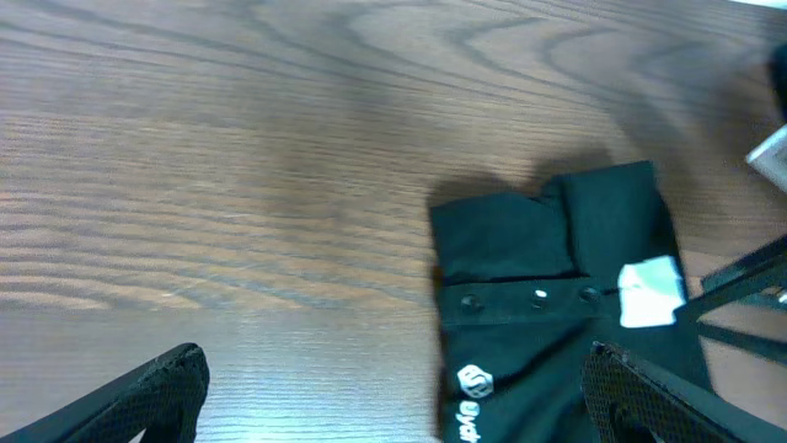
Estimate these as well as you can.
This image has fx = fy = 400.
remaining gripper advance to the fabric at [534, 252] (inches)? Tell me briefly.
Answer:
Roughly 7.1 inches ahead of the tips.
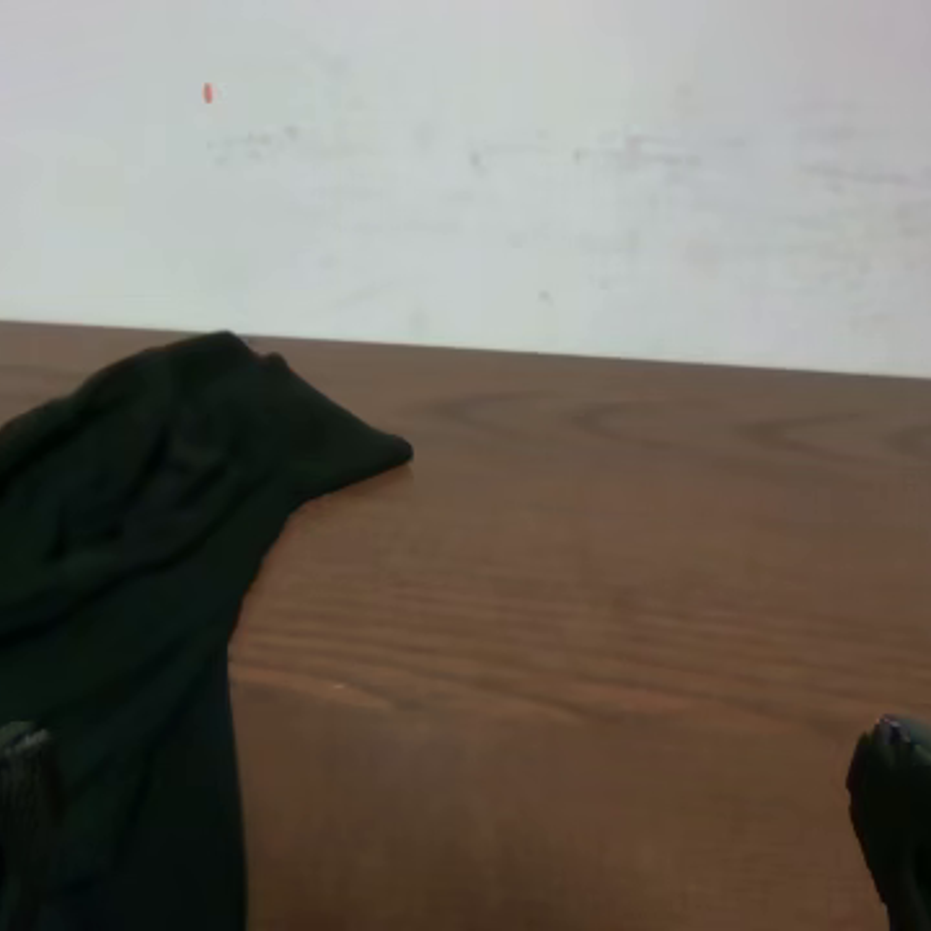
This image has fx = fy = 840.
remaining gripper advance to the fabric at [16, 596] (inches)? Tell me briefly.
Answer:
Roughly 7.9 inches ahead of the tips.
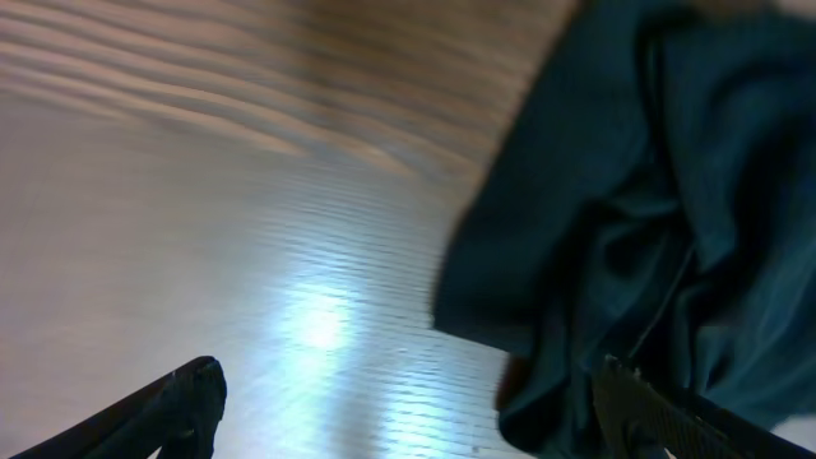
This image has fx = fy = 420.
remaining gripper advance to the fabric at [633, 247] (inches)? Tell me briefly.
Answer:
Roughly 5.2 inches ahead of the tips.
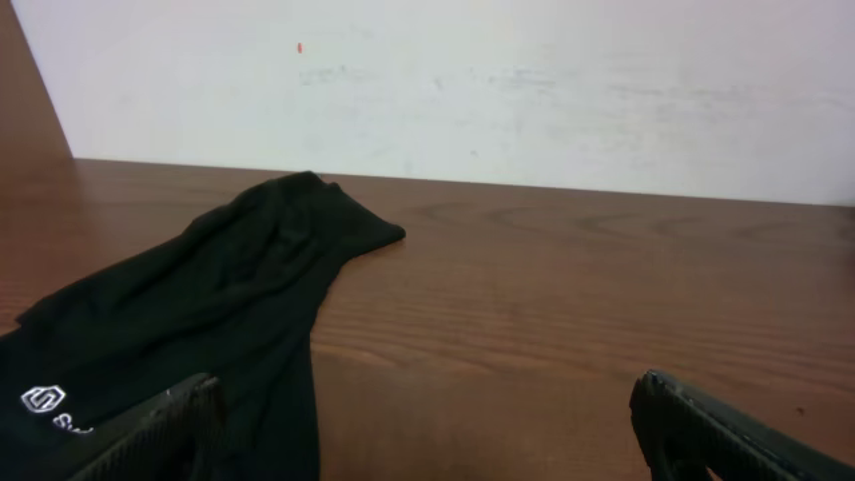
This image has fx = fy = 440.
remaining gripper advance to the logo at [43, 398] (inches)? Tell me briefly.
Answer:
Roughly 4.2 inches ahead of the tips.
